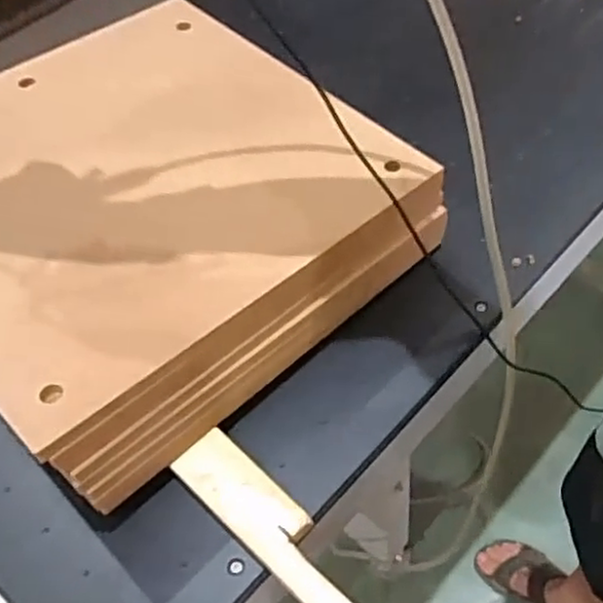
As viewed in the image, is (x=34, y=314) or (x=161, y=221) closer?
(x=34, y=314)

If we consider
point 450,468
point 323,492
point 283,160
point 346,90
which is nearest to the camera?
point 323,492

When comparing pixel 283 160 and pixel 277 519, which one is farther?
pixel 283 160

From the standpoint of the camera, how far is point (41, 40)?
93.1 centimetres

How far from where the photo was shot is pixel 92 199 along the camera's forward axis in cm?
58.7

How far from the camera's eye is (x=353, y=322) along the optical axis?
2.035ft

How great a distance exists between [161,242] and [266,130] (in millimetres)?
145

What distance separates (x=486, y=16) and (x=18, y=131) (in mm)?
562

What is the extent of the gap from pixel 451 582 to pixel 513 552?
13.3 cm

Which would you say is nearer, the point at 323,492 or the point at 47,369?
the point at 47,369

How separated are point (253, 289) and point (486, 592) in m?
1.026

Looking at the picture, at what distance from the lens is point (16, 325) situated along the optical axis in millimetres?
507

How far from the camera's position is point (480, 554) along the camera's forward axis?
4.318 feet

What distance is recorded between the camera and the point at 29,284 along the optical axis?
0.529m

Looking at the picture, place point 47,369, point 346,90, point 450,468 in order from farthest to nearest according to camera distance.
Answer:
point 450,468, point 346,90, point 47,369

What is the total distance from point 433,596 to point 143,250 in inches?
40.05

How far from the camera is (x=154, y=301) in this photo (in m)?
0.512

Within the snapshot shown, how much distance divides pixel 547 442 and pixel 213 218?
1.086 meters

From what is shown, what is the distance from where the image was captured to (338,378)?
0.598 meters

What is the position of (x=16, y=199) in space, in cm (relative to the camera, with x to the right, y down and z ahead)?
(-21.6, -7.6, 58.8)

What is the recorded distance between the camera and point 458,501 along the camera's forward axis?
1370 millimetres

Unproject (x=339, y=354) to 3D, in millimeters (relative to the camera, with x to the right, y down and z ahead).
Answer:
(36, 48, 609)

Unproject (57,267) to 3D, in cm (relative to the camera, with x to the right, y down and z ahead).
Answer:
(-17.1, -2.2, 54.0)
